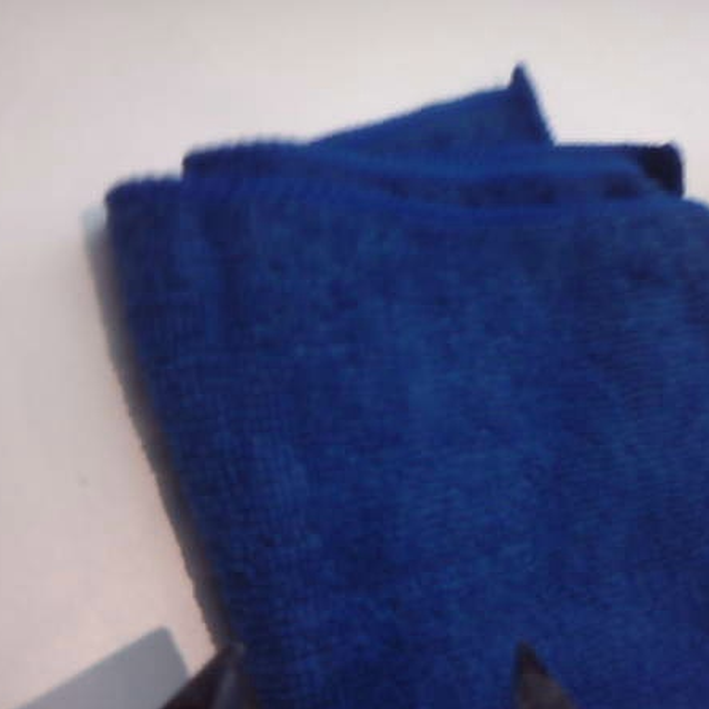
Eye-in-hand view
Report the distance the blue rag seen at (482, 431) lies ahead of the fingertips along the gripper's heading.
Roughly 6.2 cm ahead of the tips.

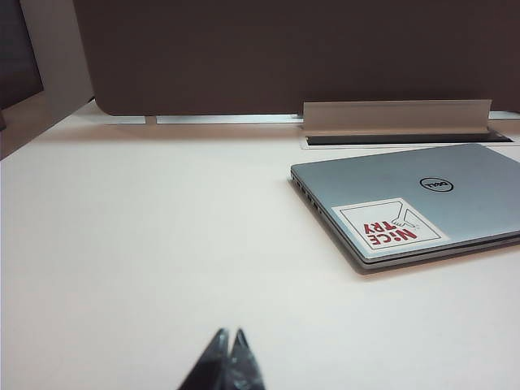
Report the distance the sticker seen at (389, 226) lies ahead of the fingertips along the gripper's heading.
Roughly 27.4 cm ahead of the tips.

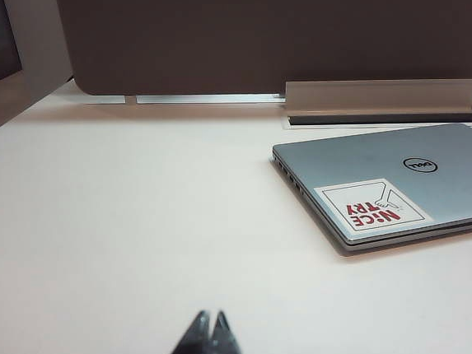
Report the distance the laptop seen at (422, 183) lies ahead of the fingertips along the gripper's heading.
Roughly 32.6 cm ahead of the tips.

